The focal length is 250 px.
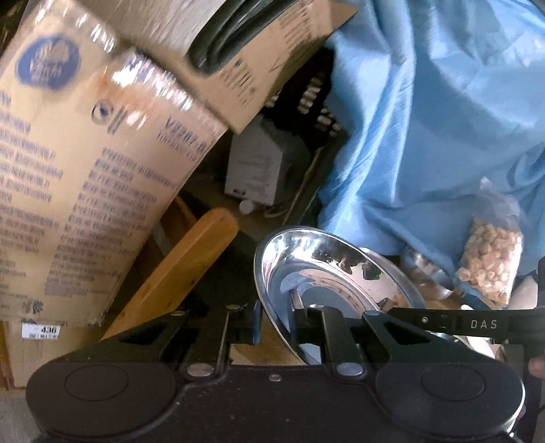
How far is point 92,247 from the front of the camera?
0.605 ft

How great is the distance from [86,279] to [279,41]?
0.998ft

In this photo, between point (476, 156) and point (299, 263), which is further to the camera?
point (476, 156)

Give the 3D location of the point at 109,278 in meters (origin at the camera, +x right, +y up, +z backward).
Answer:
(-0.171, -0.046, -0.220)

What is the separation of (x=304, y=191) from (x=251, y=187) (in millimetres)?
133

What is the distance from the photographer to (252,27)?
93 mm

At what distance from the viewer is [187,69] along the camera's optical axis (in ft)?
0.504

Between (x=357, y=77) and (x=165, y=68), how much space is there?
0.185 m

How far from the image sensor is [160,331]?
0.081 meters

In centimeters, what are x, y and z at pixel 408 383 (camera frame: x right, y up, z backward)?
(3.2, -3.6, -4.8)

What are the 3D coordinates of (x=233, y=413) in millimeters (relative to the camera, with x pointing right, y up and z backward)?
(-9, -37, -43)

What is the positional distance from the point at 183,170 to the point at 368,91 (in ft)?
0.683

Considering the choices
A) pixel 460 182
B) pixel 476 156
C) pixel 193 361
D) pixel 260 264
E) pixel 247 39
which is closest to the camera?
pixel 193 361

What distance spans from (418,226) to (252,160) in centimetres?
35.2

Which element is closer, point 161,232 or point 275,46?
point 275,46

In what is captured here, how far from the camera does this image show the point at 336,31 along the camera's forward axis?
254 mm

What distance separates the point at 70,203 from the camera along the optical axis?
0.481 ft

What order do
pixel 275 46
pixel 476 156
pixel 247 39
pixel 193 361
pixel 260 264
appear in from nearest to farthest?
pixel 193 361, pixel 247 39, pixel 260 264, pixel 275 46, pixel 476 156

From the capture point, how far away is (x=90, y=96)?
114 mm

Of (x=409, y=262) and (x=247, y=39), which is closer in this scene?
(x=247, y=39)

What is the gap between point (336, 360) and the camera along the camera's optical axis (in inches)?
2.47

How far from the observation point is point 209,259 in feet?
0.882

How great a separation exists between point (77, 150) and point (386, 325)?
0.204 metres
